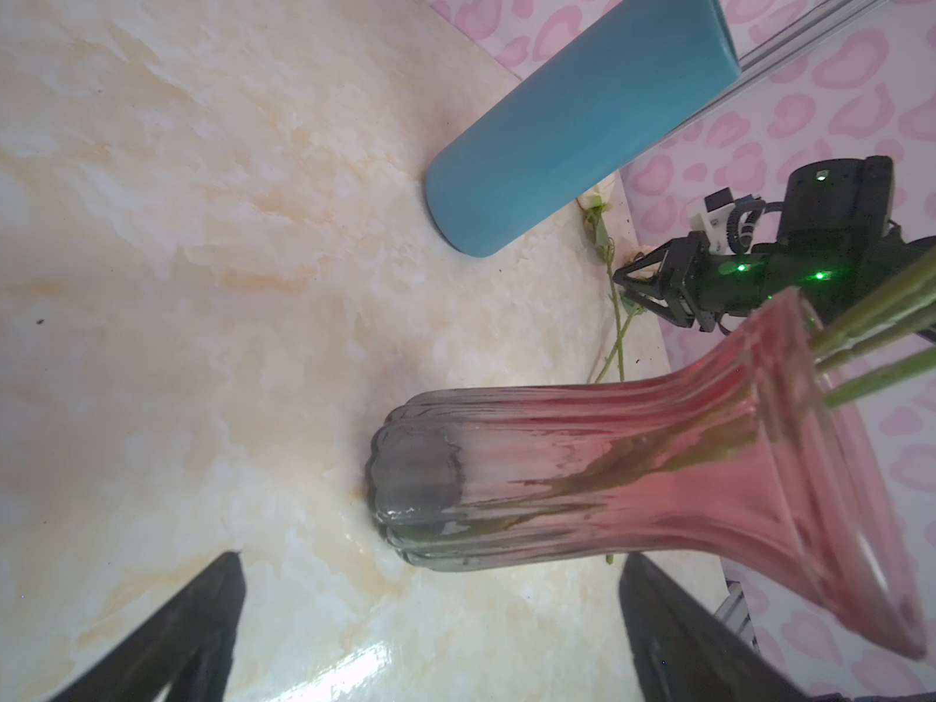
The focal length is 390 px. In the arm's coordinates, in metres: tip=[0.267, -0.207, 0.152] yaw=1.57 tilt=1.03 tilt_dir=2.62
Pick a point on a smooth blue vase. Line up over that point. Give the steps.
Smooth blue vase: pixel (647, 66)
Spot straight below the gripper: (237, 547)
Error right in the image ≈ 0.130 m
Error up in the image ≈ 0.236 m
Image right, in the arm's axes = (cos(yaw), sin(yaw)) = (cos(1.57), sin(1.57)) = (0.001, 1.000)
Image up, in the arm's axes = (-sin(yaw), cos(yaw)) = (-1.000, 0.001)
Move = error right * image right + error up * image up = 0.130 * (0.001, 1.000) + 0.236 * (-1.000, 0.001) = (-0.236, 0.130) m
Goal = tip + move = (0.267, -0.207) + (-0.236, 0.130) = (0.031, -0.077) m
Distance to move = sqrt((-0.236)^2 + 0.130^2) = 0.269 m
Lined up to begin with (within 0.02 m)? 0.269 >= 0.02, so no
